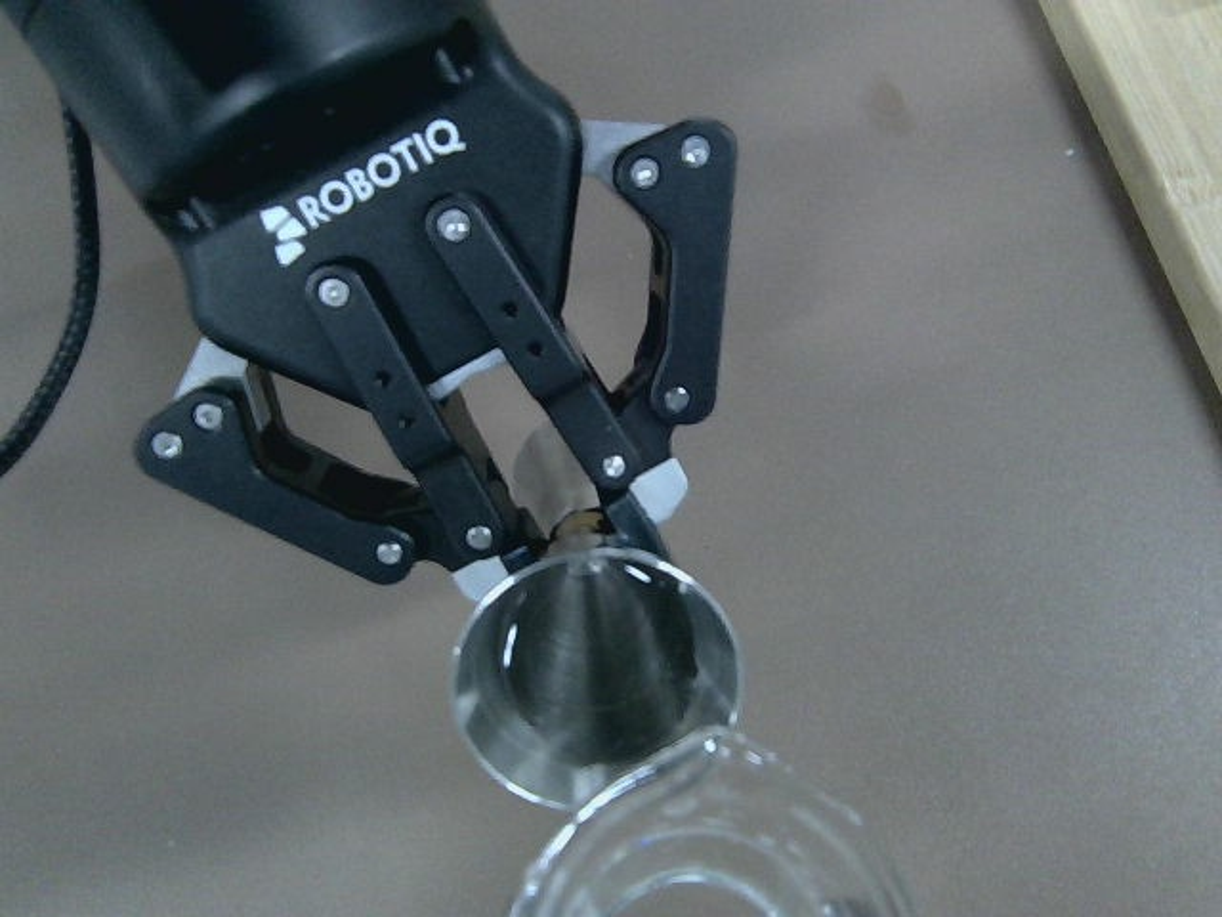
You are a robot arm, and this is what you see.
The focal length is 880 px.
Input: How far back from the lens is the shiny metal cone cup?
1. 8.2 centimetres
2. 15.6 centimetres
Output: 2.
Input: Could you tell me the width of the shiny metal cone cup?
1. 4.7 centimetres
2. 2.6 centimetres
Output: 1.
